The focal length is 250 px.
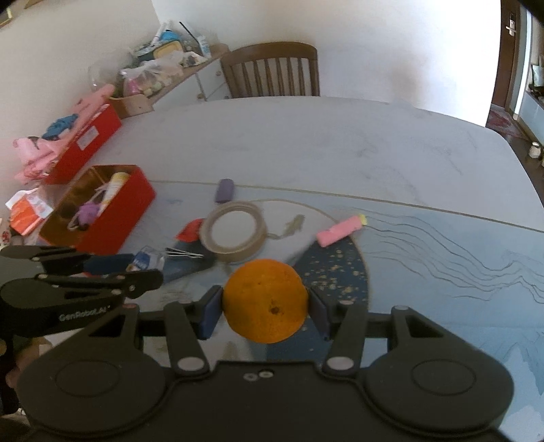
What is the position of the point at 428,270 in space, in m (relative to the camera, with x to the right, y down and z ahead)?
(0.169, 0.039, 0.226)

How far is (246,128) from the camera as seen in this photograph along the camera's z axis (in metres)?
0.458

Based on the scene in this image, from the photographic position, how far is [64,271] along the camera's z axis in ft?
0.551

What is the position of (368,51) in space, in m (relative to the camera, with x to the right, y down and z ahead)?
(0.428, -0.770, 0.810)

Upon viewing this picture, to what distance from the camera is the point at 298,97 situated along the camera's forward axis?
19.82 inches

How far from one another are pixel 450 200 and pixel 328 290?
208mm

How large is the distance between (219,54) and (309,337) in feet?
3.885

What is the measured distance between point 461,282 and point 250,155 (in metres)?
0.353

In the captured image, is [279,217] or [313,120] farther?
[313,120]

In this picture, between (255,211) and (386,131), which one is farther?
(386,131)

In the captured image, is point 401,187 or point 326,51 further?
point 326,51

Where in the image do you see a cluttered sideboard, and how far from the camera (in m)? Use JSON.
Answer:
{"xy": [163, 73], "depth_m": 0.718}

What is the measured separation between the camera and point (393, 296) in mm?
221

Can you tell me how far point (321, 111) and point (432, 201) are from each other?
11.17 inches

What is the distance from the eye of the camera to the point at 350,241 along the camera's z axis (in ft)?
0.882

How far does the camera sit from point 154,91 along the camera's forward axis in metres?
0.713

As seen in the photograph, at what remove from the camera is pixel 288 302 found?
122 millimetres

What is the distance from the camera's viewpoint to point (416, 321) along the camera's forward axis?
7.5cm
